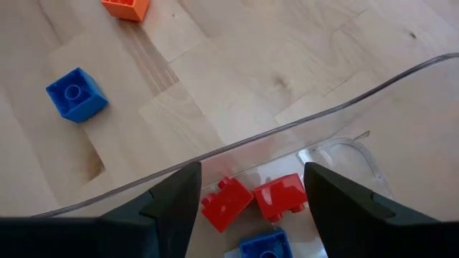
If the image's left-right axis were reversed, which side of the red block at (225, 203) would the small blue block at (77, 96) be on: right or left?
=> Right.
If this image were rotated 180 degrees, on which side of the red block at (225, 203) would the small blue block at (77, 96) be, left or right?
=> Right.
